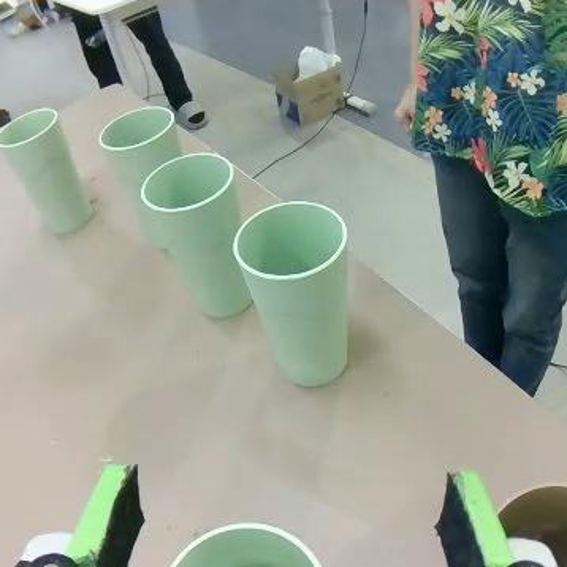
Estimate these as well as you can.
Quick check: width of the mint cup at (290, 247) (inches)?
~2.9 inches
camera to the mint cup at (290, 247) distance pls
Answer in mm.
~485 millimetres
